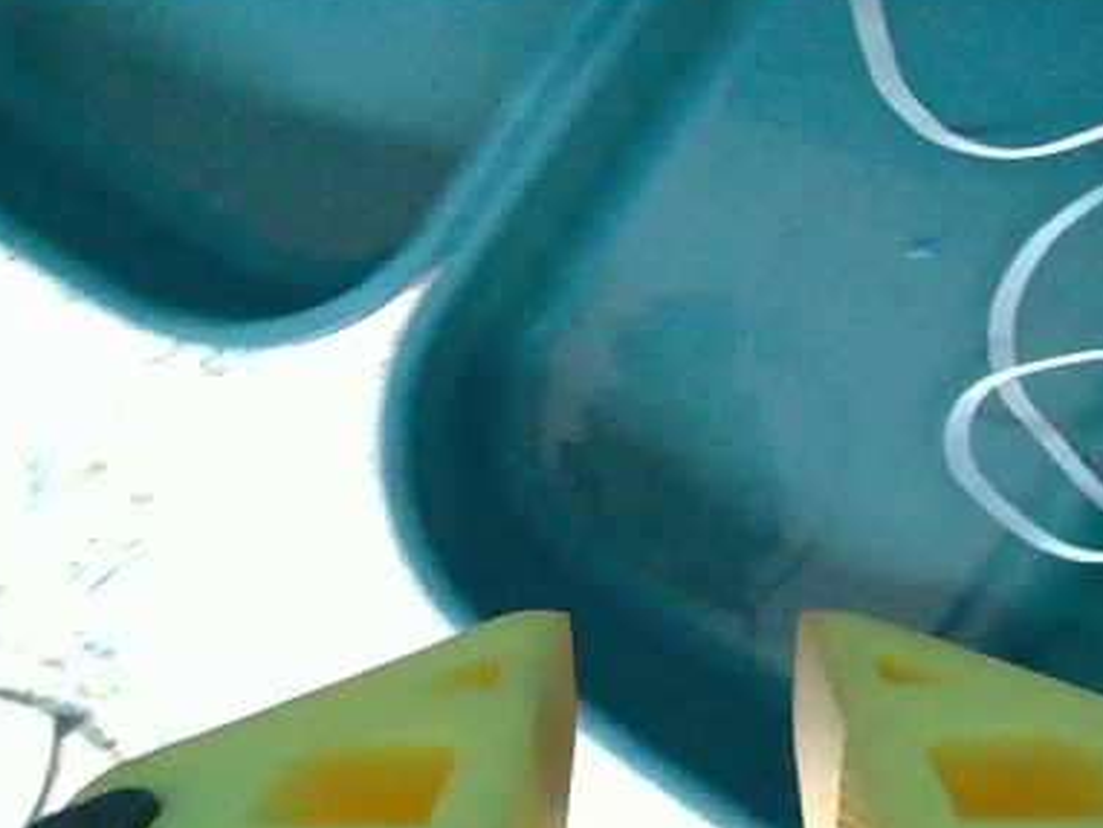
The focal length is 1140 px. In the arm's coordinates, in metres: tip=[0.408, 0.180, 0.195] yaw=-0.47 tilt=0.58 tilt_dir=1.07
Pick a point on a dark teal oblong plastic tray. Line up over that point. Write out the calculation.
Dark teal oblong plastic tray: pixel (678, 380)
Spot straight below the gripper: (665, 486)
Offset right in the picture: about 0.003 m
Offset up in the picture: about 0.024 m
Picture right, in the arm's axes = (cos(yaw), sin(yaw)) = (cos(-0.47), sin(-0.47)) = (0.892, -0.453)
Picture up, in the arm's axes = (-sin(yaw), cos(yaw)) = (0.453, 0.892)
Move = offset right * picture right + offset up * picture up = 0.003 * (0.892, -0.453) + 0.024 * (0.453, 0.892) = (0.014, 0.020) m
Target = tip + move = (0.408, 0.180) + (0.014, 0.020) = (0.422, 0.200) m
Distance to move = sqrt(0.014^2 + 0.020^2) = 0.024 m
Lined up before the move (within 0.02 m)? 0.024 >= 0.02, so no
